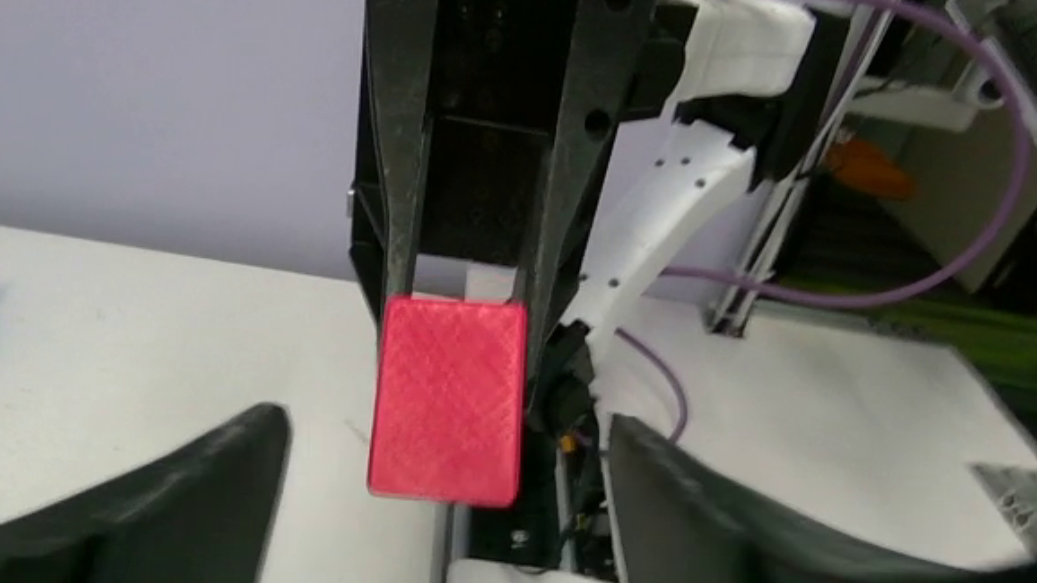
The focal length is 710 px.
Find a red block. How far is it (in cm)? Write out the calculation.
Position in the image: (453, 368)
Edges: (441, 499), (460, 302)
Size in the image = √((460 − 441)² + (499 − 302)²) = 198 px
Real size ≈ 4.1 cm
Distance from the camera = focal length × real size ÷ size in the image = 710 × 4.1 ÷ 198 = 14.7 cm
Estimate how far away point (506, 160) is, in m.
0.225
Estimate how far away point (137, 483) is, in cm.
10.0
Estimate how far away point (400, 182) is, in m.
0.188
